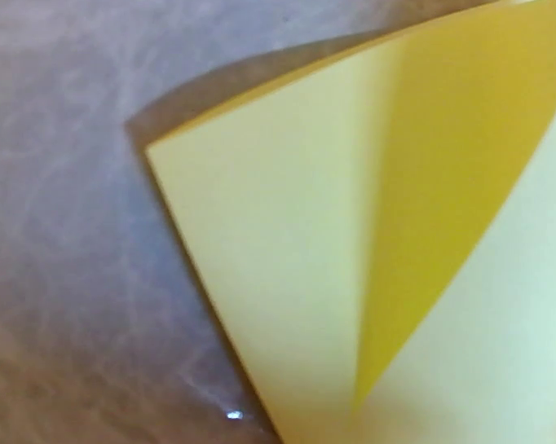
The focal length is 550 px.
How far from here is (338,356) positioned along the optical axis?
72mm

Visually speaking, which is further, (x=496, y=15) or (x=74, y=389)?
(x=496, y=15)

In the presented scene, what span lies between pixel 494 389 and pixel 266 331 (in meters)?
0.054

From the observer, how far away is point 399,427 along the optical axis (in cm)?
8.1

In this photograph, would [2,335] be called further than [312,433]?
No

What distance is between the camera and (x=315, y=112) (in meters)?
0.064

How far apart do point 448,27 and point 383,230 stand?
0.032 metres

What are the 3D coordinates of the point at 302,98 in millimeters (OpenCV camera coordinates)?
(3, -14, 63)

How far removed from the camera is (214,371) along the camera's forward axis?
0.063 meters

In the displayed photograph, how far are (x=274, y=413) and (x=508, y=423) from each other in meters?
0.059

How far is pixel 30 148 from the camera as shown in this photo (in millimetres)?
48

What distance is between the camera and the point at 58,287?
0.051 metres

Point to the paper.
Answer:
(414, 218)

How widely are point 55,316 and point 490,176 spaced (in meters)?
0.068

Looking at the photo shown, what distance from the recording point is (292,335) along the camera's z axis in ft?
0.220

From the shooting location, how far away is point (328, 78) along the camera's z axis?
0.211ft

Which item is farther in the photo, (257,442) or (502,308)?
(502,308)

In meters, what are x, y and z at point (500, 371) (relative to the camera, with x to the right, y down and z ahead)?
(0.041, 0.028, 0.094)
